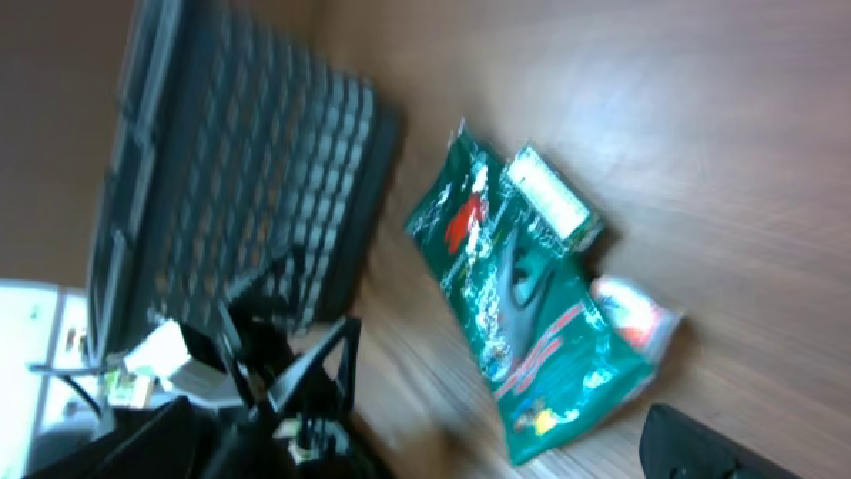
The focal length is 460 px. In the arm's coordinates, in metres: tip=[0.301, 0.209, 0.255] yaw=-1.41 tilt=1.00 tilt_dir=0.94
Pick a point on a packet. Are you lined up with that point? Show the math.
Packet: at (560, 365)
Going straight down, the gripper lands at: (759, 381)
Error right in the picture ≈ -0.109 m
Error up in the picture ≈ 0.008 m
Picture right, in the arm's axes = (cos(yaw), sin(yaw)) = (cos(-1.41), sin(-1.41)) = (0.160, -0.987)
Picture up, in the arm's axes = (-sin(yaw), cos(yaw)) = (0.987, 0.160)
Move = error right × picture right + error up × picture up = -0.109 × (0.160, -0.987) + 0.008 × (0.987, 0.160) = (-0.010, 0.109) m
Target = tip + move = (0.301, 0.209) + (-0.010, 0.109) = (0.291, 0.318) m
Distance to move = √((-0.010)² + 0.109²) = 0.109 m
Lined up (within 0.02 m)? 0.109 ≥ 0.02, so no
